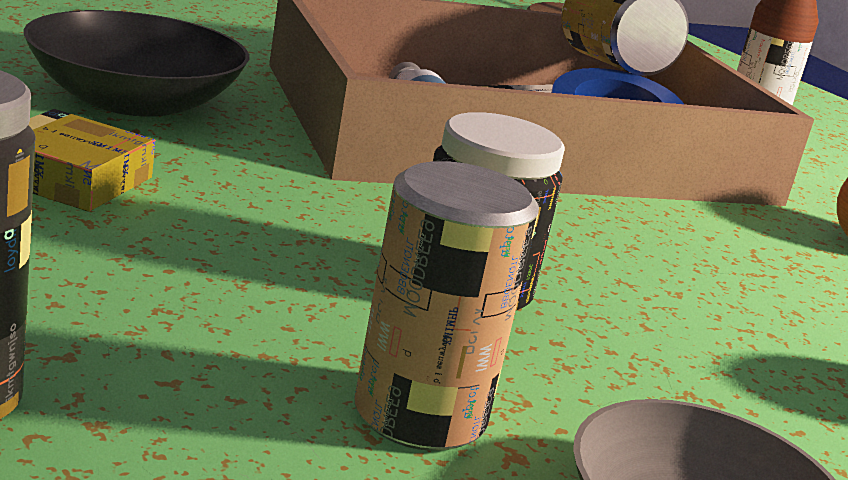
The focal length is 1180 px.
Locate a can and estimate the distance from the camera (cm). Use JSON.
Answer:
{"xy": [443, 303], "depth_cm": 51.5}

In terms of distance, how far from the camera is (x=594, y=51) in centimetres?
104.5

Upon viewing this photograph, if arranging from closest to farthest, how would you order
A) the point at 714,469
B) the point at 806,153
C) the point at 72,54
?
the point at 714,469 → the point at 72,54 → the point at 806,153

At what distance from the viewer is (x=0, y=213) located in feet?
1.52

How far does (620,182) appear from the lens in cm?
90.4

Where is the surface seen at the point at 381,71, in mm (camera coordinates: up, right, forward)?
(154, -39, 1080)

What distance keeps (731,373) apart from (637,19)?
1.352 feet

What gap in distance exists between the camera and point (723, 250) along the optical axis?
84.7cm

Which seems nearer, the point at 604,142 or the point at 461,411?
the point at 461,411

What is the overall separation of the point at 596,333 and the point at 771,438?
149 millimetres

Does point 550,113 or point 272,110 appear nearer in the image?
point 550,113

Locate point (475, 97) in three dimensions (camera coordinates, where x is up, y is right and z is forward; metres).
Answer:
(0.101, 0.036, 0.838)

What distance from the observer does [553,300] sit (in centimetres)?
72.2

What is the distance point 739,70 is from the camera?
3.523ft

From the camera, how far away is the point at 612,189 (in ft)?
2.97

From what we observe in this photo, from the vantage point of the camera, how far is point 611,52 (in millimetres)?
1005

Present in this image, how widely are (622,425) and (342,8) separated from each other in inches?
23.10

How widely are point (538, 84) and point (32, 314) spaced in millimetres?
644
